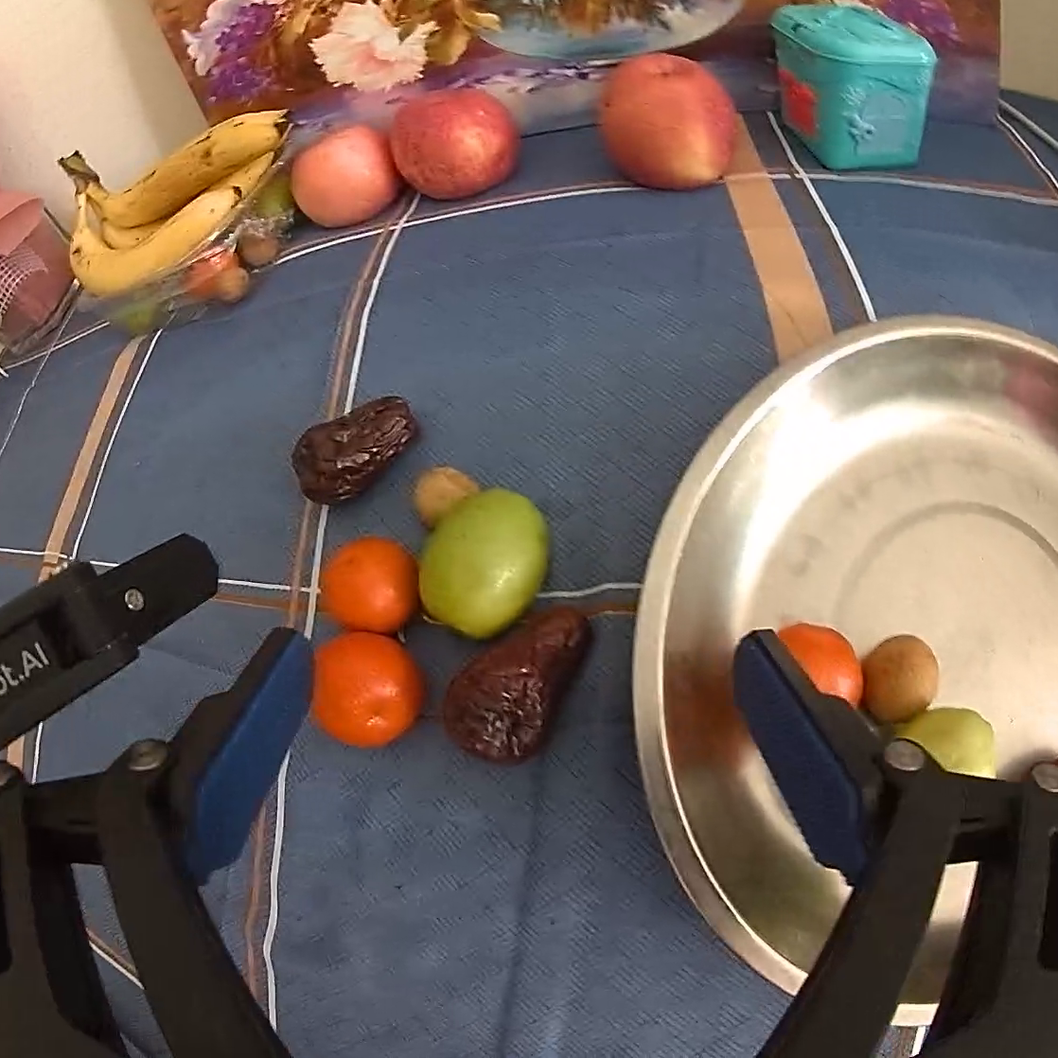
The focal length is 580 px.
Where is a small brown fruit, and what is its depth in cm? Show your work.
Position in the image: (443, 489)
Edges: (415, 509), (462, 472)
Size in the image = √((462 - 415)² + (509 - 472)²) = 60 px
Physical size ≈ 2.2 cm
Distance from the camera = focal length · physical size / size in the image = 580 · 2.2 / 60 = 21.3 cm
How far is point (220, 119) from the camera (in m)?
0.344
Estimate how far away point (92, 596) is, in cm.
8.9
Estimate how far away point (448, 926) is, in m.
0.150
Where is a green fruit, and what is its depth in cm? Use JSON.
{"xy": [486, 561], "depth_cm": 17.8}
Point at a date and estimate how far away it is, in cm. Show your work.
Position in the image: (518, 683)
Edges: (472, 656), (562, 699)
Size in the image = √((562 - 472)² + (699 - 656)²) = 100 px
Physical size ≈ 3.0 cm
Distance from the camera = focal length · physical size / size in the image = 580 · 3.0 / 100 = 17.4 cm
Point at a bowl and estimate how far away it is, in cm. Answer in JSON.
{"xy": [938, 359], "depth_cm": 17.0}
